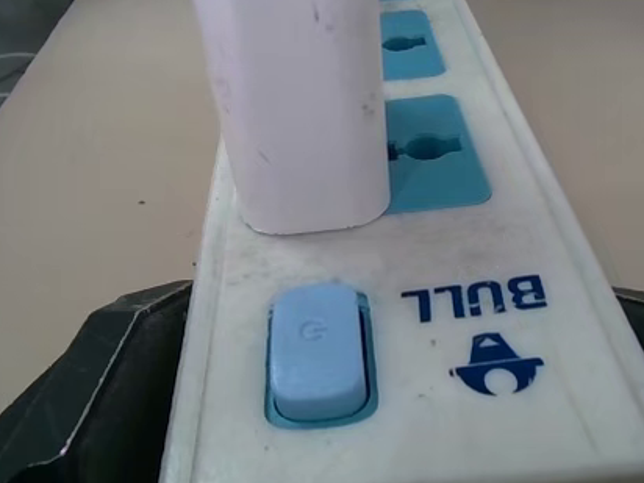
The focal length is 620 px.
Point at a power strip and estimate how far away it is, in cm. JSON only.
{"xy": [519, 418], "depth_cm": 6.5}
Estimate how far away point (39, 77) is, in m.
0.242
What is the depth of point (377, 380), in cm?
7.0
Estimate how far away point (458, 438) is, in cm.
6.4
